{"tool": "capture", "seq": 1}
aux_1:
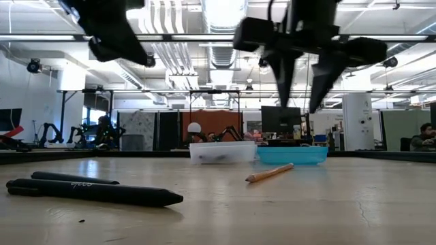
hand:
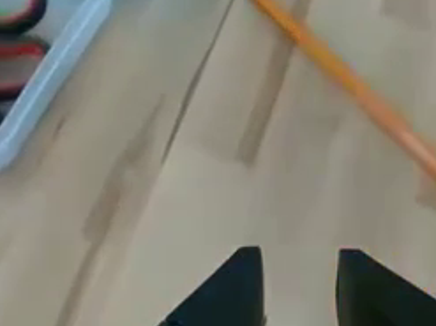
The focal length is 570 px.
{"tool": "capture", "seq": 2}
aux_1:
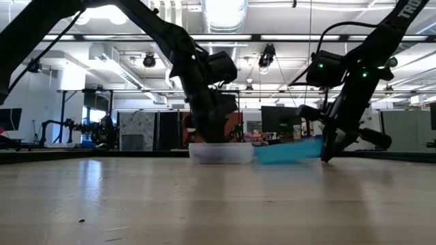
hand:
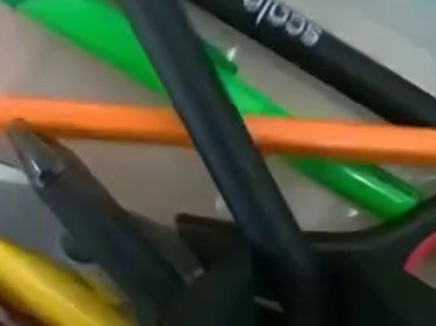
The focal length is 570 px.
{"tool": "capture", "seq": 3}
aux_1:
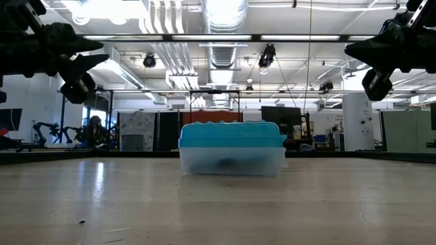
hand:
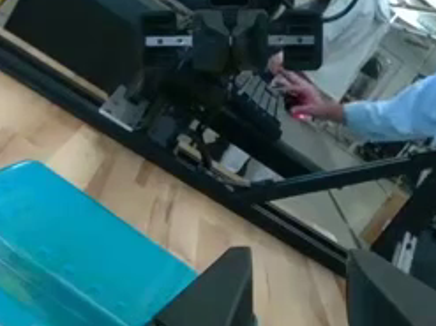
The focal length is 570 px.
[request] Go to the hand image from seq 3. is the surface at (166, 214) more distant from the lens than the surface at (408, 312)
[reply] yep
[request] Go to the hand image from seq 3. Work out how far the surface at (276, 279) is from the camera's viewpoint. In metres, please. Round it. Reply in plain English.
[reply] The camera is 0.55 metres from the surface at (276, 279).
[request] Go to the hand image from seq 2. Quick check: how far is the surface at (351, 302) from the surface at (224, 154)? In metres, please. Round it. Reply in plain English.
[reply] Estimated: 0.03 metres.
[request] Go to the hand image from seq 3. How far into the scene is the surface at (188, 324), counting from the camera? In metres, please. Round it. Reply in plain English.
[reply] I'd say 0.07 metres.
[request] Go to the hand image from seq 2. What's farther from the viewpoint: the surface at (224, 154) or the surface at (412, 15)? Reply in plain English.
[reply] The surface at (412, 15) is deeper.
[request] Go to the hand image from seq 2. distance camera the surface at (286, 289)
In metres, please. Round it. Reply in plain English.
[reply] Estimated at 0.10 metres.
